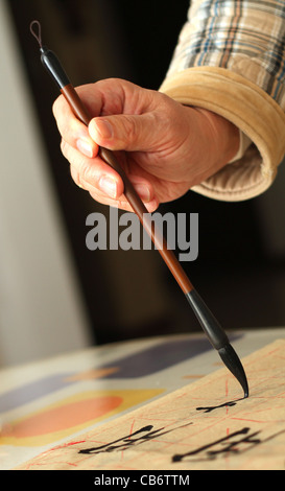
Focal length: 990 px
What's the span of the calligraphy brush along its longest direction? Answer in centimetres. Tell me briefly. The real-world length of the calligraphy brush comes to approximately 26.1 centimeters.
